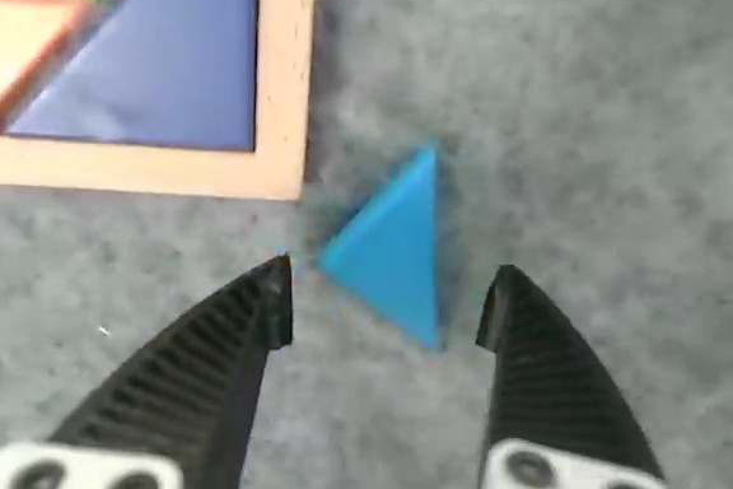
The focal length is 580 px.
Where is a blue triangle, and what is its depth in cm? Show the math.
Location: (392, 254)
Endpoints: (324, 247), (436, 243)
Span in pixels = √((436 - 324)² + (247 - 243)²) = 112 px
Actual span ≈ 2.4 cm
Distance = focal length × actual span / span in pixels = 580 × 2.4 / 112 = 12.4 cm
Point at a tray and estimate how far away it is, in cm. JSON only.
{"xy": [284, 32], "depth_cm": 10.5}
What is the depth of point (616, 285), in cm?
13.3
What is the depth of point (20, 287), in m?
0.133
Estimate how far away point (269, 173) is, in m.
0.113
